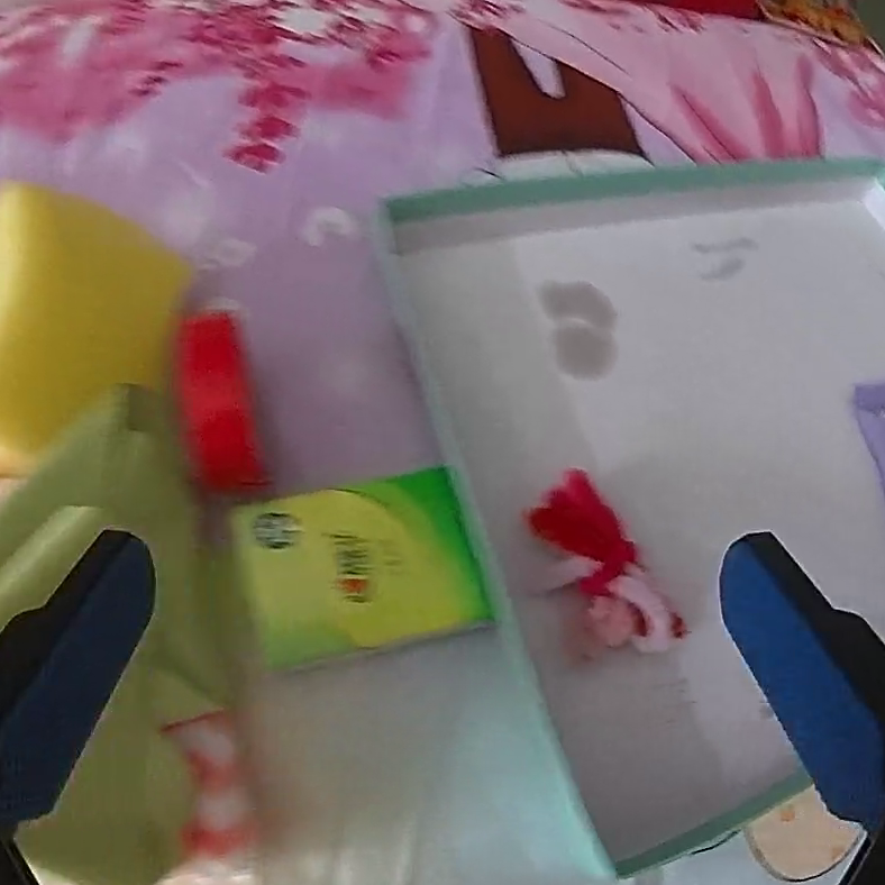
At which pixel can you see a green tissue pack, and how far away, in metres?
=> [370, 560], 0.180 m
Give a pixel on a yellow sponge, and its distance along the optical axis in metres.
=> [55, 313], 0.173 m
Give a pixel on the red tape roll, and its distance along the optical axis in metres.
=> [218, 403], 0.170 m
